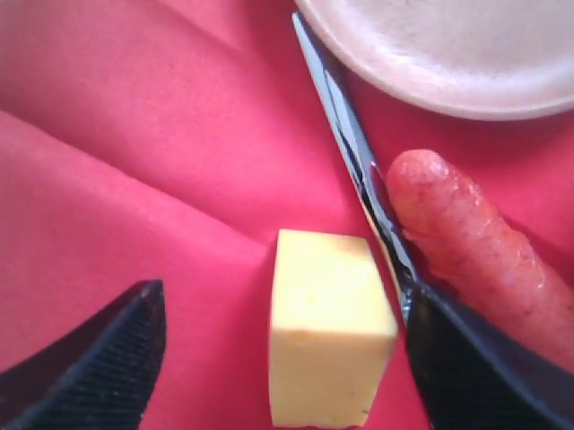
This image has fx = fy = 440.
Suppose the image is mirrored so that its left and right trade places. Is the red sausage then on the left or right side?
Left

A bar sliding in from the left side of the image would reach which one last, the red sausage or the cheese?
The red sausage

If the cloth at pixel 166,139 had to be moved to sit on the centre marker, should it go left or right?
Right

